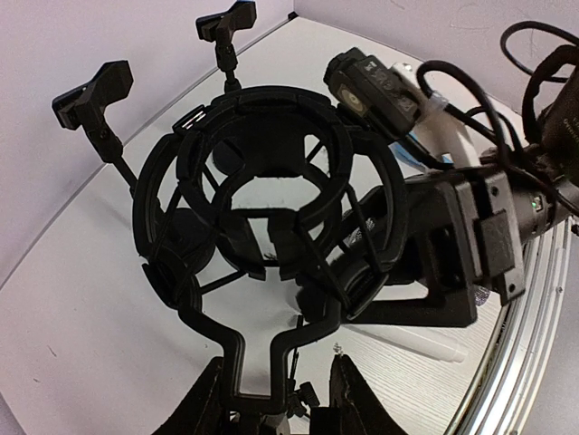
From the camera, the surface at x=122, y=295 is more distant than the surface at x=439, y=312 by 28.2 centimetres.
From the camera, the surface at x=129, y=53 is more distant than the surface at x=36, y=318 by 8.8 centimetres.
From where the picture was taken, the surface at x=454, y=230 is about 11.1 centimetres away.
